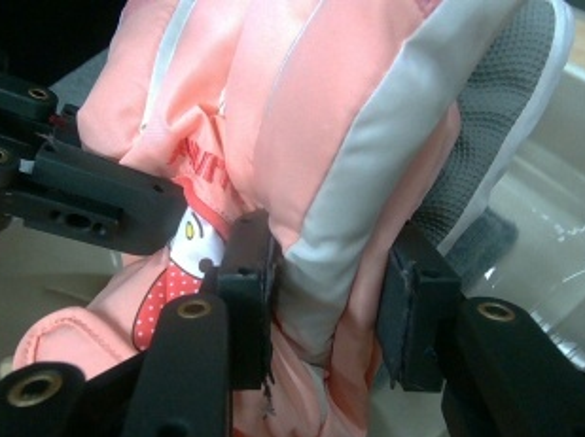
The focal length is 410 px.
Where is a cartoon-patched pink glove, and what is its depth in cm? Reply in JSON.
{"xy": [273, 101], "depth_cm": 7.6}
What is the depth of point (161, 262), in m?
0.093
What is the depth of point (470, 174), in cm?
10.1
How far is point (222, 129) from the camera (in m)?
0.088
